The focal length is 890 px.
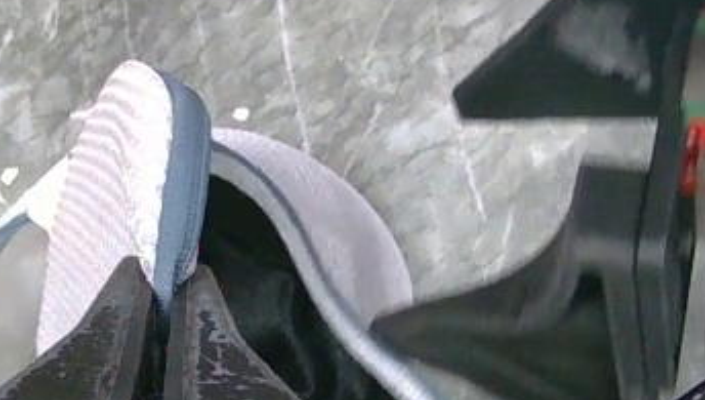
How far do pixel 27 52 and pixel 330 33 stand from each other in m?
0.145

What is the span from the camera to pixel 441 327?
24.2cm

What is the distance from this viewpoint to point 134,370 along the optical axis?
0.306ft

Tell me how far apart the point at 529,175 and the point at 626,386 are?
25.2 centimetres

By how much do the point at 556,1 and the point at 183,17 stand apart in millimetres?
201

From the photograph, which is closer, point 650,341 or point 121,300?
point 121,300

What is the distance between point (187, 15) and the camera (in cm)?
41.5

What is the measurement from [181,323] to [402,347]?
15.2cm

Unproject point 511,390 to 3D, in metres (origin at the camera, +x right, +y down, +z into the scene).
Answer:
(0.041, 0.051, 0.249)

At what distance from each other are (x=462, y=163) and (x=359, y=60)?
0.069 m

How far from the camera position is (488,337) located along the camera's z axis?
0.238 meters

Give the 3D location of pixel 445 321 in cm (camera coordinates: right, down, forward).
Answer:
(2.3, 3.1, 23.9)

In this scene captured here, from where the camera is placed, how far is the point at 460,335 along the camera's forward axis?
0.243 m

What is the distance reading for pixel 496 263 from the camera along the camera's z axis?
0.437 meters

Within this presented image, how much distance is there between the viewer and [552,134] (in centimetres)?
44.7

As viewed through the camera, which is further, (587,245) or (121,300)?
(587,245)

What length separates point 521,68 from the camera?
0.293m

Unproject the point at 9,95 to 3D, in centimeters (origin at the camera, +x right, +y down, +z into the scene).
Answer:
(-16.1, -4.9, 39.5)

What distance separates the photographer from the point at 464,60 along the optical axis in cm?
44.1

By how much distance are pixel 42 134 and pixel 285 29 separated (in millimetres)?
126
